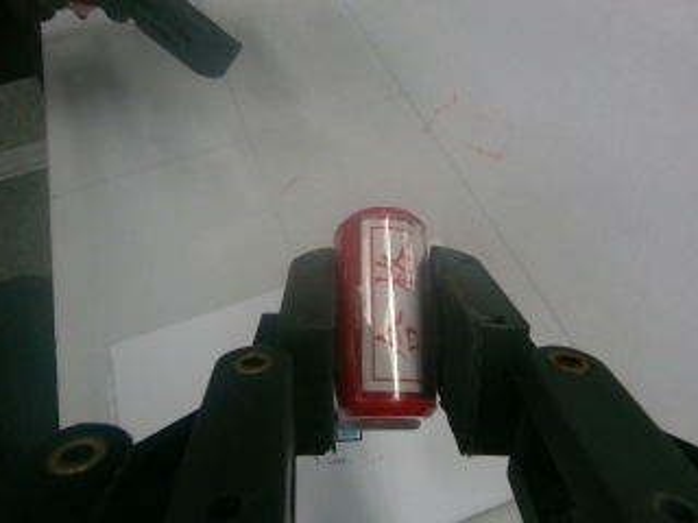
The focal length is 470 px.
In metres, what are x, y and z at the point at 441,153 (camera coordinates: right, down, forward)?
(0.047, -0.055, 0.244)

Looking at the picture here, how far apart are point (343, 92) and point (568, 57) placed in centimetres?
13.4

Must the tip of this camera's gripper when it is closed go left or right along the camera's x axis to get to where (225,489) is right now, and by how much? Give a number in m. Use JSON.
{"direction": "left", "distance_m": 0.019}

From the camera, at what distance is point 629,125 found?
25.0 cm

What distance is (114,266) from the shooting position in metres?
0.21

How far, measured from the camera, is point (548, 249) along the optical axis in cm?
21.2

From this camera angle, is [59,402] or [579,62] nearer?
[59,402]

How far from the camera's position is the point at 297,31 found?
0.30 metres

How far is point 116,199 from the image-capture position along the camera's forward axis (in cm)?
23.6

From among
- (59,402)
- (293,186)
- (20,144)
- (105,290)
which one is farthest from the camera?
(20,144)

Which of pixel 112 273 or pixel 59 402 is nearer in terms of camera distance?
pixel 59 402

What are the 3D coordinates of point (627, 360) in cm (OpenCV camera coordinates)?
(10.7, 3.8, 18.4)

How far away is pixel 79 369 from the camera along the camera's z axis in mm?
189

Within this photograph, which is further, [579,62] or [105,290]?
[579,62]

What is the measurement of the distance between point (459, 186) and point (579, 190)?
5.7cm

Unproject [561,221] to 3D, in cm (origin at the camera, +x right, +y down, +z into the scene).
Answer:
(9.8, -1.9, 22.0)

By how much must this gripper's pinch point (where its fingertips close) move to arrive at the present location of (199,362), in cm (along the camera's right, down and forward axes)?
(-6.6, 3.2, 7.6)

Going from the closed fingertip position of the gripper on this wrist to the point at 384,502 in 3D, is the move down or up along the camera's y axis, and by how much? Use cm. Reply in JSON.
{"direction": "down", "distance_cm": 7.3}

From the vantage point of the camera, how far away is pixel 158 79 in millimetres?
281

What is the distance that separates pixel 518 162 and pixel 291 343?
19.8 cm

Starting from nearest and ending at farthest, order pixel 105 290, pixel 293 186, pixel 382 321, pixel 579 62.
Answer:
pixel 382 321
pixel 105 290
pixel 293 186
pixel 579 62

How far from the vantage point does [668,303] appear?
7.72 inches

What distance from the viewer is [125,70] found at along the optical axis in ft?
0.94

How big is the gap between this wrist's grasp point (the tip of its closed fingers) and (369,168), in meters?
0.14

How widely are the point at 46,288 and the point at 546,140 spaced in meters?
0.30

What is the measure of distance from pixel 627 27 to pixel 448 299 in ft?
0.97

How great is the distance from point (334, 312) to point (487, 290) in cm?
2.8
